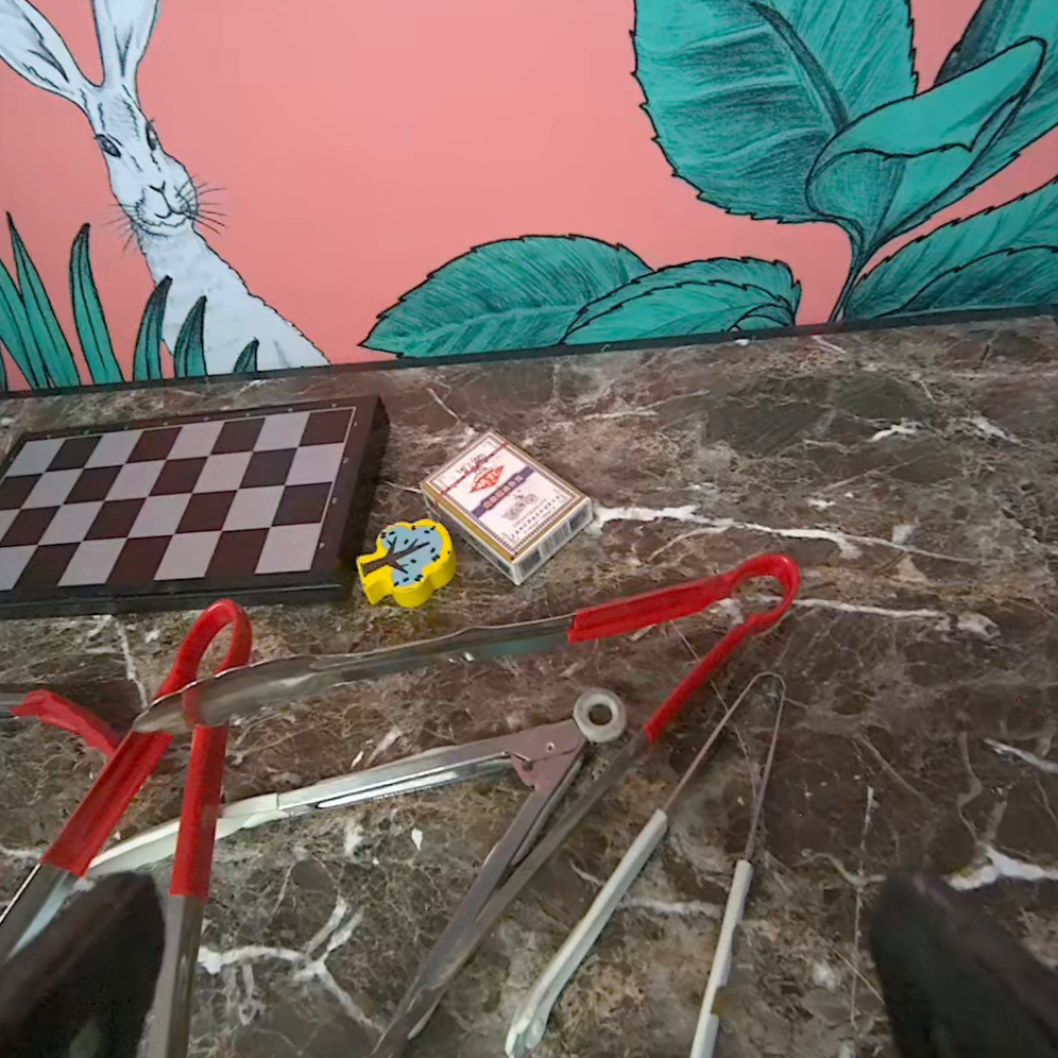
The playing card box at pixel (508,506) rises 2.0 centimetres from the work surface.
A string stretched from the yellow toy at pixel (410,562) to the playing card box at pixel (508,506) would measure 6.3 centimetres.
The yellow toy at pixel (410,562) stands 1.6 centimetres high.
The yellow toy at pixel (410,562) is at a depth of 40.5 centimetres.
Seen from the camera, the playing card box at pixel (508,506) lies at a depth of 41.4 centimetres.
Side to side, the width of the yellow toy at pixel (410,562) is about 5.5 centimetres.
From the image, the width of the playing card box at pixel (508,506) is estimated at 6.1 centimetres.
